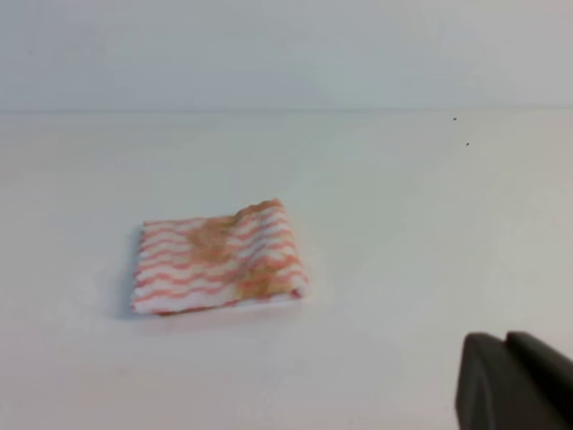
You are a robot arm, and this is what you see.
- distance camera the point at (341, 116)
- The point at (341, 116) is at a depth of 56.9 centimetres.
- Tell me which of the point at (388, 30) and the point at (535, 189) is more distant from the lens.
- Of the point at (388, 30) and the point at (535, 189), the one farther from the camera is the point at (388, 30).
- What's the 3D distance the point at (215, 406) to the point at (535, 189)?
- The 3D distance between the point at (215, 406) and the point at (535, 189) comes to 34.9 centimetres.
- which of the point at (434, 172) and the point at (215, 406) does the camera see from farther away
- Of the point at (434, 172) and the point at (215, 406), the more remote from the camera is the point at (434, 172).
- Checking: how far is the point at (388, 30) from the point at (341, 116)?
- Straight-line distance, the point at (388, 30) to the point at (341, 116): 9.8 centimetres.
